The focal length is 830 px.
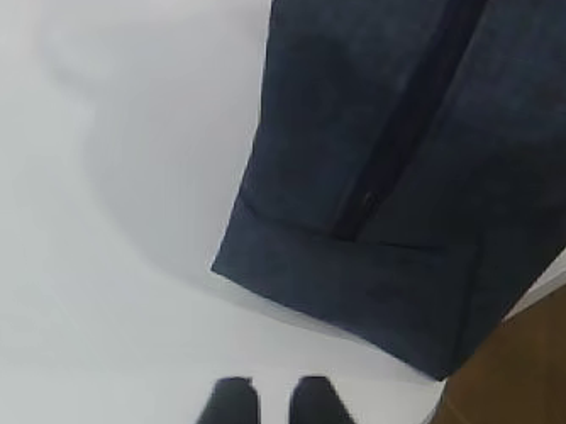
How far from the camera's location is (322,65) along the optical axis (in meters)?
0.219

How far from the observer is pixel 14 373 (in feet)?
1.048

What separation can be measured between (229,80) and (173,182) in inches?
2.73

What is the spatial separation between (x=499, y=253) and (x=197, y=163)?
0.166 metres

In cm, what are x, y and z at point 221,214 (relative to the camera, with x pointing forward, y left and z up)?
(36.4, 2.7, -0.1)

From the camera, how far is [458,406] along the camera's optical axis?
1.006m

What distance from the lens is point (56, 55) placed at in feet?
1.414

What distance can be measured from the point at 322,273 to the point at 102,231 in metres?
0.122

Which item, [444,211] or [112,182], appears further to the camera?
[112,182]

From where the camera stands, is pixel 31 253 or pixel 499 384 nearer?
pixel 31 253

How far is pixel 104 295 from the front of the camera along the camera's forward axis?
34.0 cm

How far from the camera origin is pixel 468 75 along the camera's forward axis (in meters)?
0.214

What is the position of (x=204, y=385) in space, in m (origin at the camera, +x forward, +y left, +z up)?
(0.315, 0.030, -0.066)

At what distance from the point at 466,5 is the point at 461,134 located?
32mm

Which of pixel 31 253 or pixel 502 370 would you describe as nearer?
pixel 31 253

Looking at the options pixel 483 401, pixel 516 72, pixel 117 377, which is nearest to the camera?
pixel 516 72

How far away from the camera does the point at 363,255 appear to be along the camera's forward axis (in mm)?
269

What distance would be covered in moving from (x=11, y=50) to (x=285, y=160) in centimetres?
24.7

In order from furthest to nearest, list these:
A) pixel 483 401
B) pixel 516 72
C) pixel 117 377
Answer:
pixel 483 401, pixel 117 377, pixel 516 72

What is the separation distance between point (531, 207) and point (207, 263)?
0.149 meters

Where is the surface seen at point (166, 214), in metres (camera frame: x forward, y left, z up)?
(0.365, 0.051, -0.001)

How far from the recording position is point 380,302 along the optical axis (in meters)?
0.284

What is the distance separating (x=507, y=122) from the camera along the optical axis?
0.218 m
